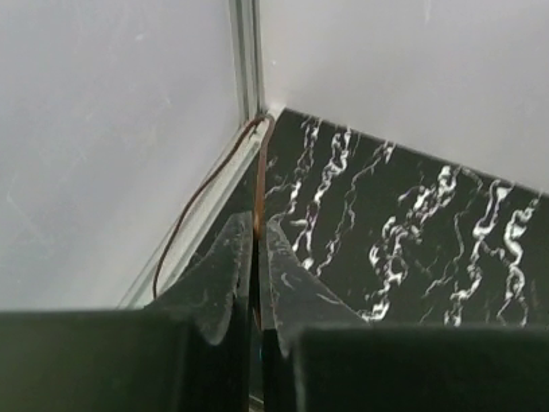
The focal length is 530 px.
Pick the nearer of pixel (x=525, y=31) and pixel (x=275, y=18).
pixel (x=525, y=31)

Determine whether pixel (x=4, y=150) is positioned at a distance of less than 30 cm from the camera.
nope

distance from camera to pixel (x=499, y=34)? Measure in centimetres. Just the number.
57.2

Which one is less deep in the scene, pixel (x=448, y=2) or pixel (x=398, y=226)?
pixel (x=448, y=2)

